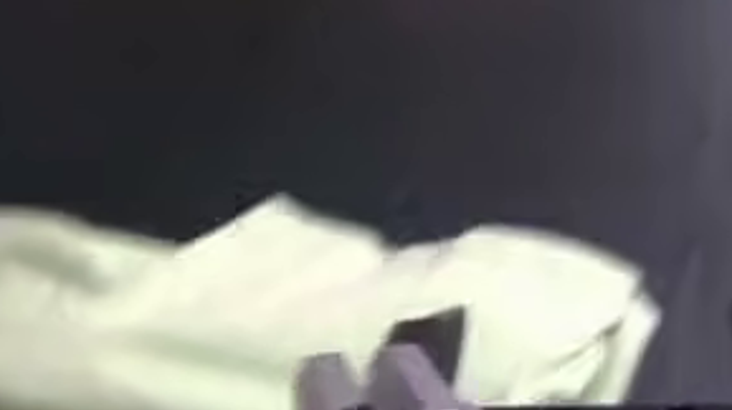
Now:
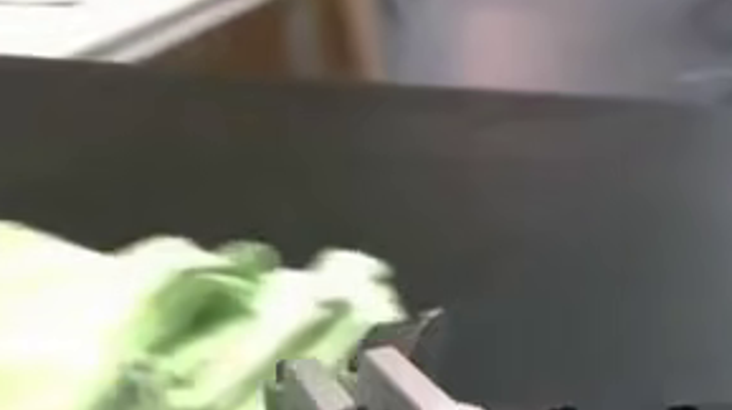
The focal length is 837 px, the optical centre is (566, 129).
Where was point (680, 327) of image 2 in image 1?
[583, 130]
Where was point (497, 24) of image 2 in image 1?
out of view
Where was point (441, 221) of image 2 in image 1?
[368, 13]
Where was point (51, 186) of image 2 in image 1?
out of view
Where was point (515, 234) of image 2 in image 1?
[439, 31]
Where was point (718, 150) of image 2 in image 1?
out of view
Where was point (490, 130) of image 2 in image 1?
out of view
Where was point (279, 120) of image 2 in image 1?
out of view
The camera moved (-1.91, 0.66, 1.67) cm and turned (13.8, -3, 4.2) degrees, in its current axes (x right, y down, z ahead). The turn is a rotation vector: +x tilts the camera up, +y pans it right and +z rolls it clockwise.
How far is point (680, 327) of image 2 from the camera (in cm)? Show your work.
In image 1: (583, 130)
Lens distortion: small
Without the rotation = (583, 130) rotated by (-13.8, 3, -4.2) degrees = (636, 333)
Disparity in x = 636 - 680 = -44 px
Pixels from centre = 636 - 566 = 70 px
Depth = (focal length * move right - pixels from centre * move ahead) / disparity = (837 * (-1.91) - 70 * 1.67) / (-44) = (-1598.67 - 116.9) / (-44) = -1715.57 / (-44) = 39.0 cm
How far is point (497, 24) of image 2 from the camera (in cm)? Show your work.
In image 1: out of view, so can't triangulate
Depth by eye ~ 332.8 cm
